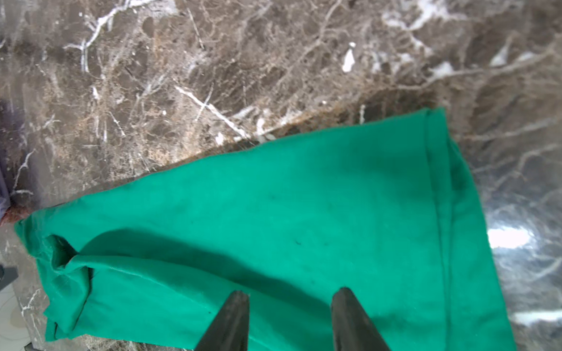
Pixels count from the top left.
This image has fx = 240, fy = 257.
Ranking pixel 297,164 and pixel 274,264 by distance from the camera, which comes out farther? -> pixel 274,264
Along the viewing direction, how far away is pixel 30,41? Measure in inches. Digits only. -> 12.9
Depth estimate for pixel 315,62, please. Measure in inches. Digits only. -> 5.8
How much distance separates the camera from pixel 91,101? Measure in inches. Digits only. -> 11.1
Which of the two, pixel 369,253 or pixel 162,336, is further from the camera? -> pixel 162,336
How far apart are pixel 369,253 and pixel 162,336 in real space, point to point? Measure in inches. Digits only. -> 10.6
